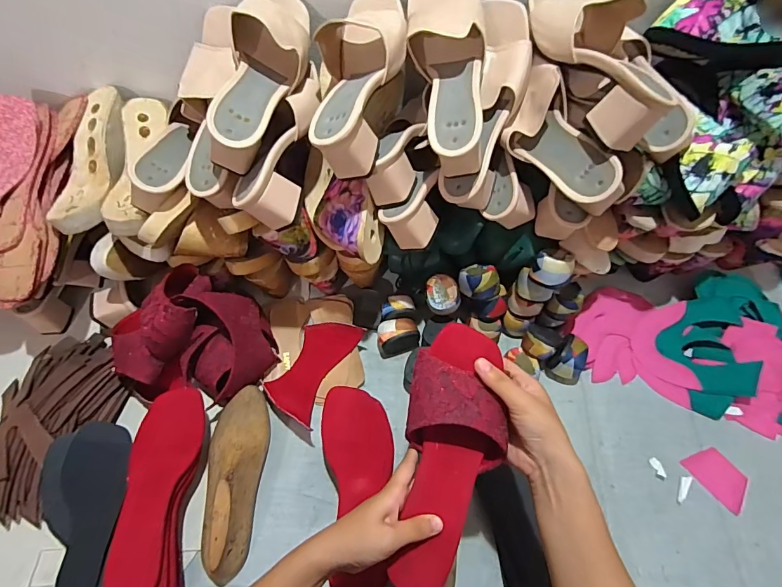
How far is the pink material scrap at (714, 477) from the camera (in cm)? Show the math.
Endpoints: (681, 459), (740, 514)
Real size: about 10.7 cm
Apparent size = sqrt((740 - 681)^2 + (514 - 459)^2) = 81 px
Focal length: about 430 px
Depth = focal length * real size / apparent size = 430 * 10.7 / 81 = 56.8 cm
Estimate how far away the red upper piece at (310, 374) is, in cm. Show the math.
Endpoints: (343, 323), (288, 418)
Real size: about 16.3 cm
Apparent size = sqrt((343 - 288)^2 + (418 - 323)^2) = 110 px
Depth = focal length * real size / apparent size = 430 * 16.3 / 110 = 63.7 cm
